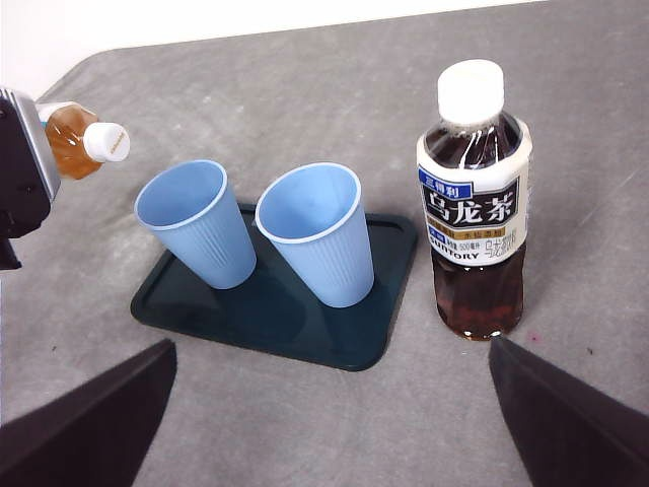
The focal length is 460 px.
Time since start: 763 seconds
Query: Tell me whether point <391, 108> is closer to the camera than point <478, 401>. True or false?
Result: False
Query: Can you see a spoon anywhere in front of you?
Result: No, there is no spoon in view.
Query: Which one is more distant from the lens: point <121, 130> or point <417, 233>?
Result: Point <417, 233>
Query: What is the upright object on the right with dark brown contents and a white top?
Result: A bottle of oolong tea
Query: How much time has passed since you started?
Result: 763 seconds
Query: what depth is the tray at <275, 316> at
Report lengths in centimeters. A rough figure will do. Don't use digits.
Result: Forty-one centimetres
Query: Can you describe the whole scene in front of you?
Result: Two light blue cups stand on a dark tray on a grey surface, with a labelled bottle of dark liquid to the right. At the left edge, a black mechanical part is next to a tilted bottle of amber liquid with a white cap.
Query: Point <466, 442> is how far from the camera? Report lengths in centimeters. A rough figure will do. Don't use digits.
Result: Thirty-one centimetres
